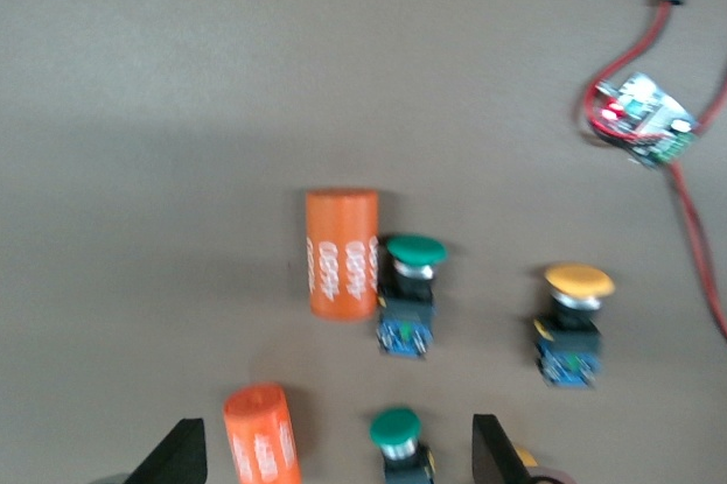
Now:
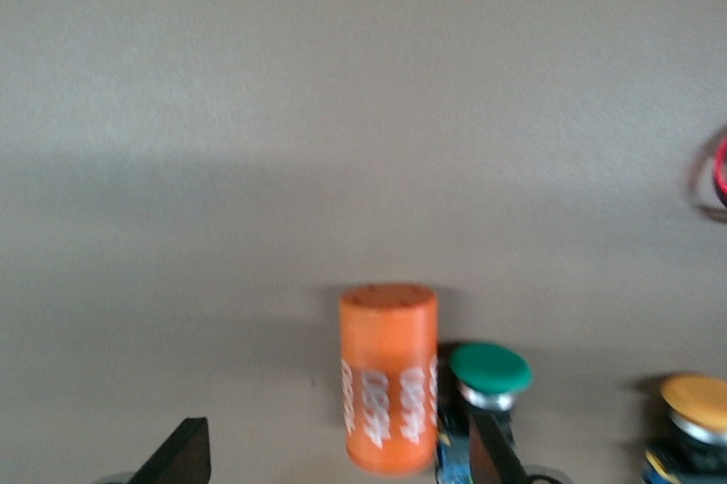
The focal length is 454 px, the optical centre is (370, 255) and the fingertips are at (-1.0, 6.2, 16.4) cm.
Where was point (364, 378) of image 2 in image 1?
[320, 248]
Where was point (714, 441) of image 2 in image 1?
[578, 306]
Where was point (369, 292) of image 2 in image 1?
[328, 190]
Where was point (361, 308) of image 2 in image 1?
[320, 197]
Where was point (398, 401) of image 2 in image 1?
[344, 265]
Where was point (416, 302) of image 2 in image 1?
[359, 195]
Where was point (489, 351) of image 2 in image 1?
[417, 239]
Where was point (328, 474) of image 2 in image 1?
[300, 335]
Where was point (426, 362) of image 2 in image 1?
[367, 238]
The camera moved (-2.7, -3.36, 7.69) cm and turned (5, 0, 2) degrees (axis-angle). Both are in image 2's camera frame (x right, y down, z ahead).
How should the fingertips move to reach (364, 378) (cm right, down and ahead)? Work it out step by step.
Match in image 1: (320, 248)
Lens distortion: small
Without the rotation = (320, 248) rotated by (-5, 0, -2) degrees = (320, 289)
Disparity in y = 289 − 378 = -89 px
Pixels from centre = 289 − 255 = 34 px
Depth = (focal length × move down − pixels from centre × move ahead) ÷ disparity = (454 × (-3.36) − 34 × 7.69) ÷ (-89) = (-1525.44 − 261.46) ÷ (-89) = -1786.9 ÷ (-89) = 20.1 cm
Right of the camera = (x − centre x) × depth ÷ focal length = (364 − 370) × 20.1 ÷ 454 = -0.3 cm
Down from the camera = (y − centre y) × depth ÷ focal length = (378 − 255) × 20.1 ÷ 454 = 5.4 cm
From the fingertips = (right, down, depth) − fingertips = (-0.3, 5.4, 20.1) − (-1.0, 6.2, 16.4) = (0.7, -0.8, 3.7) cm
Between the fingers? no
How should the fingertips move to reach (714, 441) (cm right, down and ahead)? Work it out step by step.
Match in image 1: (578, 306)
Lens distortion: small
Without the rotation = (578, 306) rotated by (-5, 0, -2) degrees = (583, 339)
Disparity in x = 583 − 714 = -131 px
Pixels from centre = 583 − 370 = 213 px
Depth = (focal length × move right − pixels from centre × move ahead) ÷ disparity = (454 × (-2.7) − 213 × 7.69) ÷ (-131) = (-1225.8 − 1637.97) ÷ (-131) = -2863.77 ÷ (-131) = 21.9 cm
Right of the camera ≈ 16.8 cm
Down from the camera ≈ 9.1 cm
From the fingertips = (right, down, depth) − fingertips = (16.8, 9.1, 21.9) − (-1.0, 6.2, 16.4) = (17.8, 2.9, 5.5) cm
Between the fingers? no
